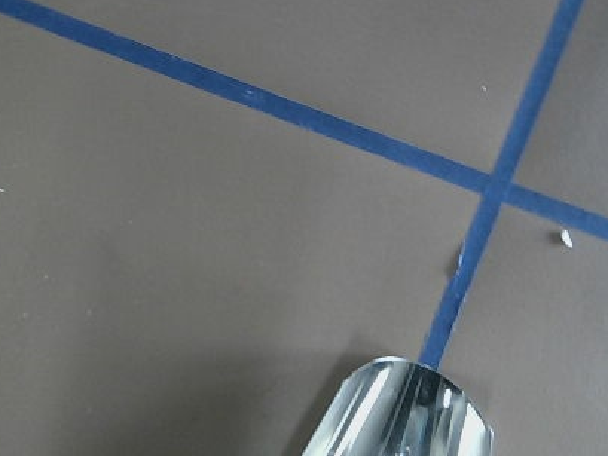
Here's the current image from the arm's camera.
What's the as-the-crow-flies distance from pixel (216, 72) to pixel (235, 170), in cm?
Roughly 4.6 cm
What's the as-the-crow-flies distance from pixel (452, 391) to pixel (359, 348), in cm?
Roughly 4.6 cm
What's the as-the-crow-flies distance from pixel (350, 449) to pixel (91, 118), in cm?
Roughly 18.9 cm
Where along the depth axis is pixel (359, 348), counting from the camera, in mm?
Roughly 318 mm
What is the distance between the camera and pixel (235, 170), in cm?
Roughly 31.9 cm
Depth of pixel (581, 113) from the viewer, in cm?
Roughly 31.1 cm
